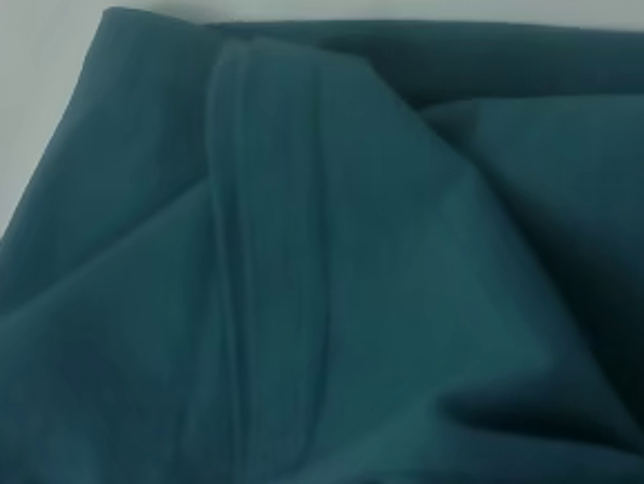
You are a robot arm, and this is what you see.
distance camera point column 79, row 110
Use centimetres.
40.0
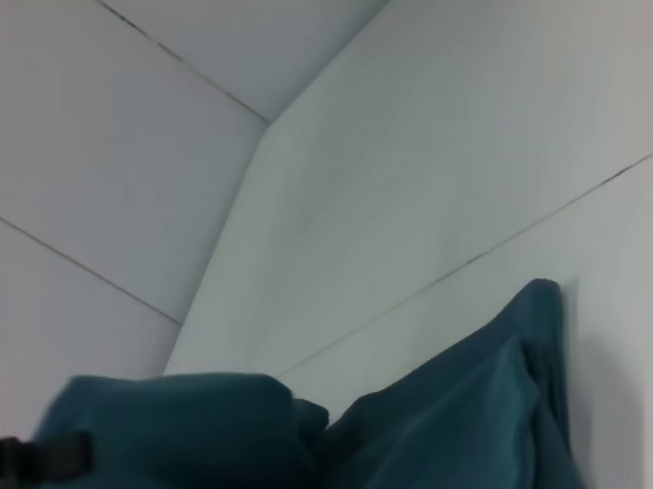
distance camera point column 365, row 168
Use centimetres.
83.0
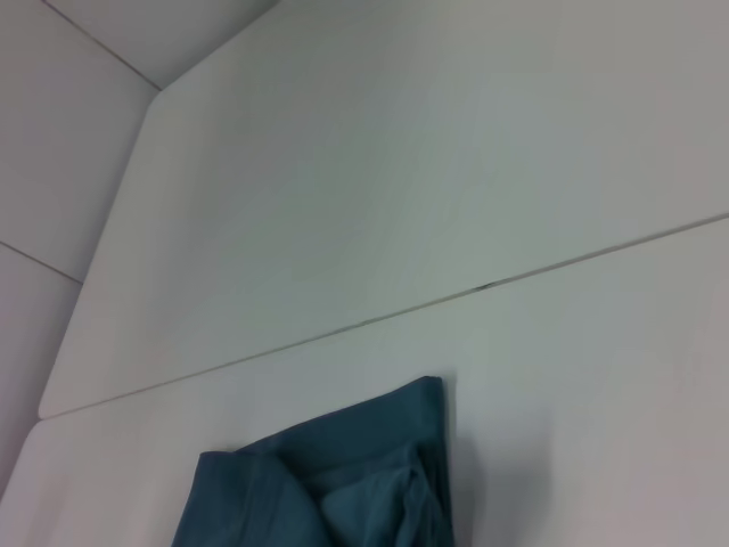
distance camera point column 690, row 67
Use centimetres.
46.0
